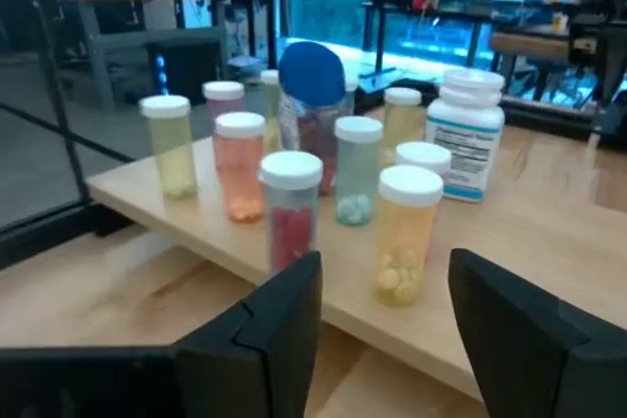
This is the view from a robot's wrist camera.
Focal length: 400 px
> If the yellowish bottle at [164, 108] rolls and bumps the white cap at [412, 186], does the white cap at [412, 186] get pushed left or right as the camera sees it?
Right
> Which side of the yellowish bottle at [164, 108], right or left in the camera view, faces away from the white cap at [412, 186]?
Left
